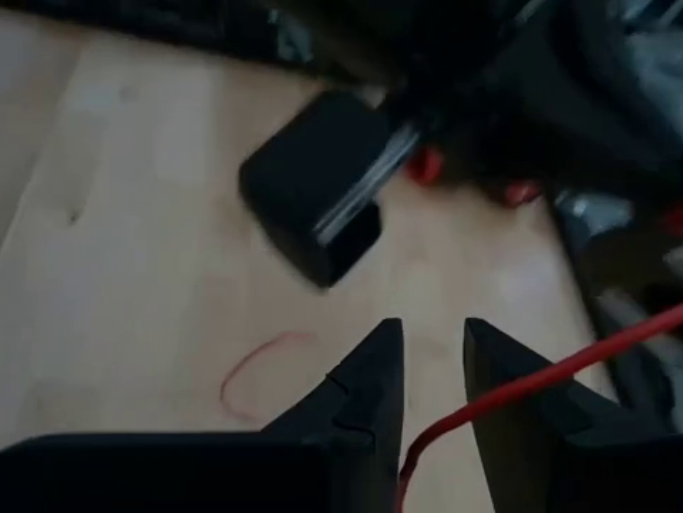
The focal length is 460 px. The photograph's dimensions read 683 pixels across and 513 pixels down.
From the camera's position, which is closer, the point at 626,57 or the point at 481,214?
the point at 626,57

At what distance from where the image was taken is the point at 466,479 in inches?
13.41

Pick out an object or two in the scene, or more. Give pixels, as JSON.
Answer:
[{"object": "single strand", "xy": [413, 455]}]

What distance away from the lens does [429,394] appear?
371mm

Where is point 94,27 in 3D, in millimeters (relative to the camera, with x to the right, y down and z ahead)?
(-251, -234, 498)

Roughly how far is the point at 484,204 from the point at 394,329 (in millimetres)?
448

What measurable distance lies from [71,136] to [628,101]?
1.423 feet

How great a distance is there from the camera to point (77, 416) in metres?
0.31

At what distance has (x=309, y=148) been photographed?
0.380 ft

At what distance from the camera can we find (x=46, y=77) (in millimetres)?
448

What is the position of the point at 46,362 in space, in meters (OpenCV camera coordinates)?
(-0.191, 0.069, 0.319)

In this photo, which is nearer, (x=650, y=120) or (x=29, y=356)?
(x=650, y=120)

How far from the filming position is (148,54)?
49.8cm

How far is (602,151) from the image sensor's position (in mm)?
128

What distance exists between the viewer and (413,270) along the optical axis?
435 mm

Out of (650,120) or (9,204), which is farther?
(9,204)

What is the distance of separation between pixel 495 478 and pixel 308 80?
52.9 centimetres

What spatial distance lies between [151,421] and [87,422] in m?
0.04
